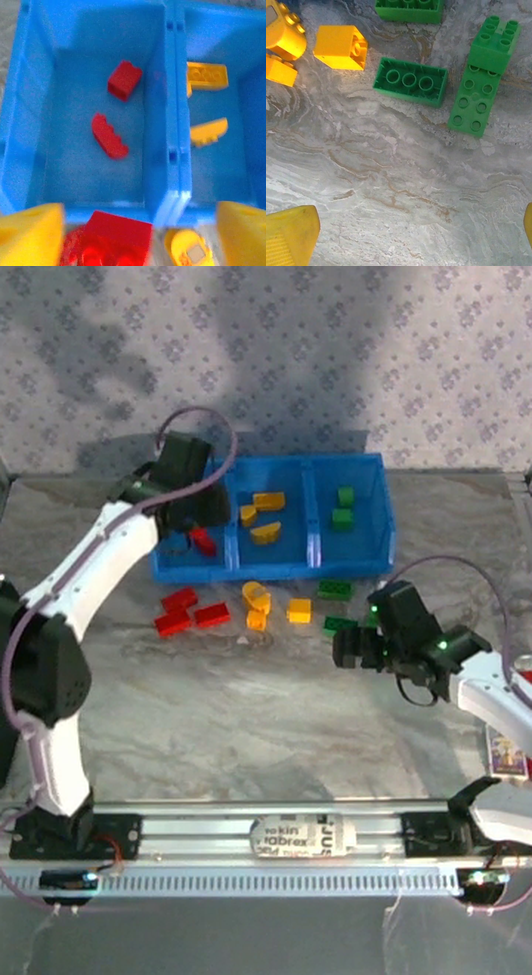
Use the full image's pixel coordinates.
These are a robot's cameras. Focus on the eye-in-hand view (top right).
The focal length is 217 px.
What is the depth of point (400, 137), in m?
0.214
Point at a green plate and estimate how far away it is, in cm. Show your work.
Position in the image: (471, 105)
Edge pixels: (464, 131), (483, 70)
Size in the image = √((483 - 464)² + (131 - 70)²) = 64 px
Actual size ≈ 5.6 cm
Distance from the camera = focal length × actual size / size in the image = 217 × 5.6 / 64 = 19.0 cm
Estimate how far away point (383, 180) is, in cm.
21.3
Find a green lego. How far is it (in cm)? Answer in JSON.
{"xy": [409, 82], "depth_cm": 20.6}
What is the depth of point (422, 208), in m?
0.203
